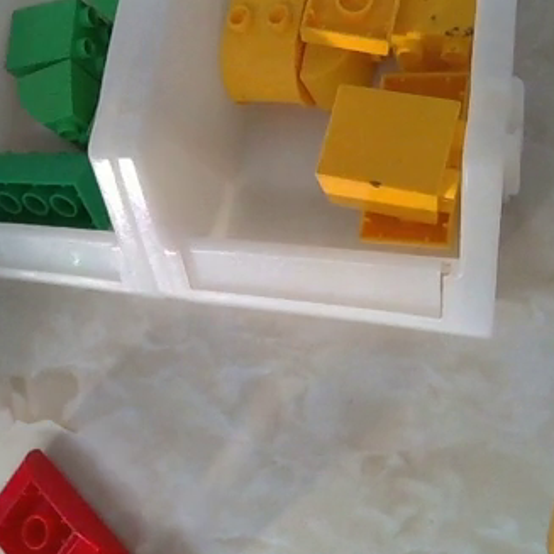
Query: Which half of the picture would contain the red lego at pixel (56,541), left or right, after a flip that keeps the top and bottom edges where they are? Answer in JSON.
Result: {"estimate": "right"}
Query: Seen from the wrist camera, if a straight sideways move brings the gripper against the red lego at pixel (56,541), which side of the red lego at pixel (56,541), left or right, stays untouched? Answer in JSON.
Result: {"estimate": "left"}
